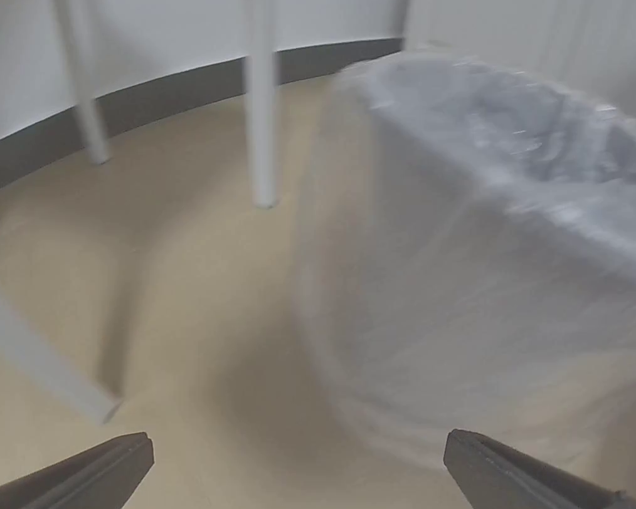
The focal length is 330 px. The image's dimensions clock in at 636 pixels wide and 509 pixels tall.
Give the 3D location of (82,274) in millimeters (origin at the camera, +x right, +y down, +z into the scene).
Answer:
(-302, 23, 355)

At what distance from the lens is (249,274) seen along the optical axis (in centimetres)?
37.6

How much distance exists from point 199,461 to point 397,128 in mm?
280

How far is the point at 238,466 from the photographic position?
23.1 centimetres

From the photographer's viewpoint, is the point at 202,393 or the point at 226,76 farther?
the point at 226,76

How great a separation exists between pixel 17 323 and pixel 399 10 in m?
1.229

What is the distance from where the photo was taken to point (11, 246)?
1.244 feet

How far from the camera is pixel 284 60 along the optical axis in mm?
800

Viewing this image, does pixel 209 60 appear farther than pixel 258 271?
Yes

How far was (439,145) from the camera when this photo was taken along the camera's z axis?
0.116 metres

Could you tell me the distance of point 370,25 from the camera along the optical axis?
892 mm

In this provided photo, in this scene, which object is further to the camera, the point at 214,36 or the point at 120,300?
the point at 214,36

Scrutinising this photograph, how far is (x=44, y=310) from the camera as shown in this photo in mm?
312

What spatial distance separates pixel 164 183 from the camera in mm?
496

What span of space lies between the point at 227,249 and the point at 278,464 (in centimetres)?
25.9

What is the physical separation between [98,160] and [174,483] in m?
0.577

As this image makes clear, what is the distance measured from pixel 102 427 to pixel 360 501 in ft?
0.778

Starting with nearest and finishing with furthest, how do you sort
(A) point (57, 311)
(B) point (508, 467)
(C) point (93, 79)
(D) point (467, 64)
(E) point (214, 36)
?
(B) point (508, 467) → (D) point (467, 64) → (A) point (57, 311) → (C) point (93, 79) → (E) point (214, 36)

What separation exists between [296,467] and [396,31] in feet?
4.018

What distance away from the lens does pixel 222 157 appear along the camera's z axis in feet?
1.829

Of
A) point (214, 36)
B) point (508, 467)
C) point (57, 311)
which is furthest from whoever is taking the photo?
point (214, 36)

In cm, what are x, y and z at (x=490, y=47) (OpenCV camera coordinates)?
(37.6, -44.9, 59.4)

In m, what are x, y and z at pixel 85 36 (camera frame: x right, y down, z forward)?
(-0.432, -0.427, 0.464)
